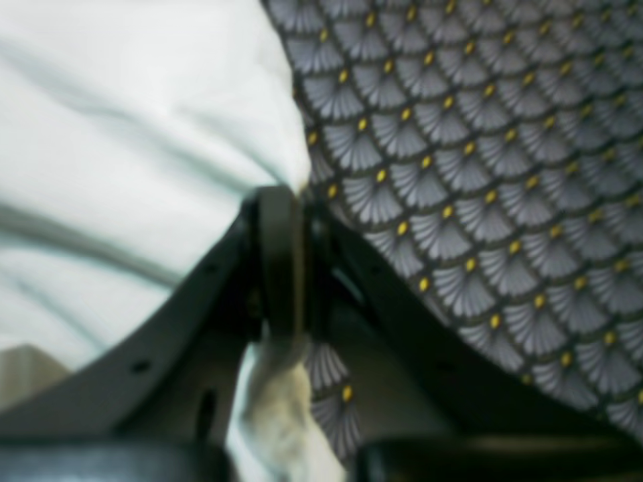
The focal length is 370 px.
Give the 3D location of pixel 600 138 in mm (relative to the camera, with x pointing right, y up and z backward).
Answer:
(164, 60, -227)

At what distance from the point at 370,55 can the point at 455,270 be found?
12.3 centimetres

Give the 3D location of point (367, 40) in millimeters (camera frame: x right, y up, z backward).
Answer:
(25, 111, -205)

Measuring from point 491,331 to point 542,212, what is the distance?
2.87 inches

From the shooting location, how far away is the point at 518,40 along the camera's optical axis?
230 mm

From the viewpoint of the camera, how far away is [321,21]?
0.661 ft

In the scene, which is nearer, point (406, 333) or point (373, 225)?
point (406, 333)

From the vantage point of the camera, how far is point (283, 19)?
0.644 ft

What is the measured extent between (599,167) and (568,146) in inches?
0.84

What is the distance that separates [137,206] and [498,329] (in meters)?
0.173

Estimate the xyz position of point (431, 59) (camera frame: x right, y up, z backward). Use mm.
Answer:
(61, 102, -212)

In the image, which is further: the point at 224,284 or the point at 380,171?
the point at 380,171

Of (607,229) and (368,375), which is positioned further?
(607,229)

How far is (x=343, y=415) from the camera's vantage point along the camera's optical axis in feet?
0.506

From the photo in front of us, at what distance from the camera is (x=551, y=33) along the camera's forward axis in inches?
9.40

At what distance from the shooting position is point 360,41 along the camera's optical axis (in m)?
0.203

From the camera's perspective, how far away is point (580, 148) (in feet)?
0.726

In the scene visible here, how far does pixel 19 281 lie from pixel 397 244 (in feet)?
0.528

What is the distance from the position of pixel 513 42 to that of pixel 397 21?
7.4 centimetres

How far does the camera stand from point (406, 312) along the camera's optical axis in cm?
7.2

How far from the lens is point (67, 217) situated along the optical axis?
135 mm
